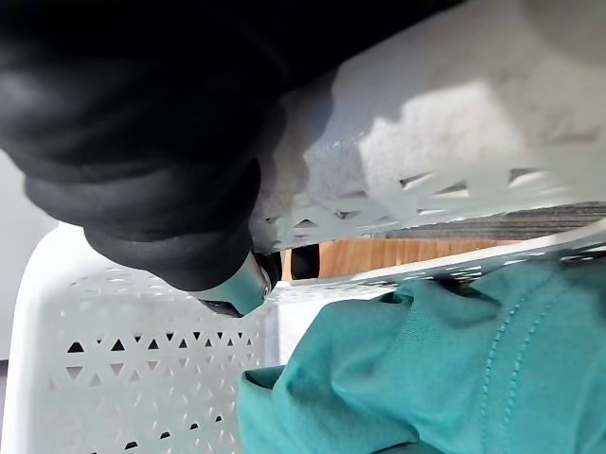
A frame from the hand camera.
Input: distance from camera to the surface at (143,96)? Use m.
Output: 0.046
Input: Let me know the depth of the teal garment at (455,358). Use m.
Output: 0.113
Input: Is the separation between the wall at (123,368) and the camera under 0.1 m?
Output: Nope.
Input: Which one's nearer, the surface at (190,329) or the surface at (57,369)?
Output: surface at (57,369)
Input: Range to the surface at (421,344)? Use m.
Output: 0.123
